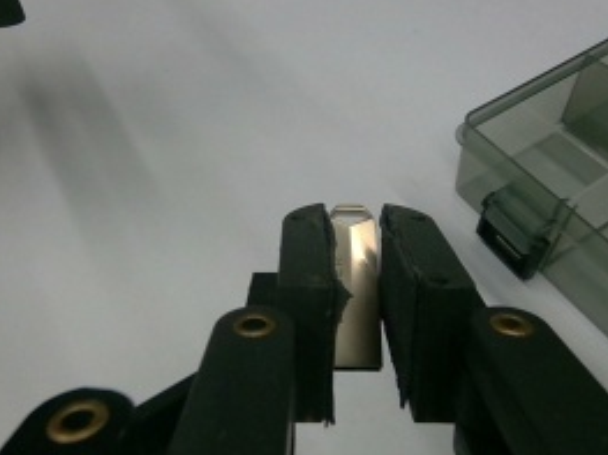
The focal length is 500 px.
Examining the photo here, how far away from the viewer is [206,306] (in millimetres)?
195

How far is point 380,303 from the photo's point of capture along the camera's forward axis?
9.3cm

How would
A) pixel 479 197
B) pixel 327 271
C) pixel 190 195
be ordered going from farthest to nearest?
pixel 190 195 → pixel 479 197 → pixel 327 271

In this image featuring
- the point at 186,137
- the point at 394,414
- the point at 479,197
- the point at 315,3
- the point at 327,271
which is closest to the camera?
the point at 327,271

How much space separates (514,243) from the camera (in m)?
0.175

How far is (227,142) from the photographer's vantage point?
0.245 m

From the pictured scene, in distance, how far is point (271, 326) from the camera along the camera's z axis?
0.069 meters

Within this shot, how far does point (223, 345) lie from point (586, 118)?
205mm

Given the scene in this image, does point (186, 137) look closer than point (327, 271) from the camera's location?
No

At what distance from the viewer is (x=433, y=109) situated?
0.796ft

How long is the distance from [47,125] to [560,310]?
0.260 metres

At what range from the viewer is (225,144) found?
244 mm

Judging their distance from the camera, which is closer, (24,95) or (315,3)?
(24,95)

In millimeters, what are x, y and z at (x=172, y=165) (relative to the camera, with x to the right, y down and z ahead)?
(-63, -30, 241)

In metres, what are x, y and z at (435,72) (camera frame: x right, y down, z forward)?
(0.069, -0.080, 0.258)

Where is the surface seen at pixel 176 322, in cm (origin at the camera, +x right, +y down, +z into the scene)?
(-4.8, 3.6, 19.3)

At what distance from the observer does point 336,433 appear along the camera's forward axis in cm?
16.3

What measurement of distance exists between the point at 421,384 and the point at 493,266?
0.415 ft

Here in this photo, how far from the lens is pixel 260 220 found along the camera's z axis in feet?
0.708

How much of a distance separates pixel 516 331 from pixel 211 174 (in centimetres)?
18.5

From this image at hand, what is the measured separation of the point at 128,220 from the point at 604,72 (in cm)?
20.5

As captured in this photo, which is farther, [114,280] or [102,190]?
[102,190]

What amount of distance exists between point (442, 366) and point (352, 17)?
0.861 feet
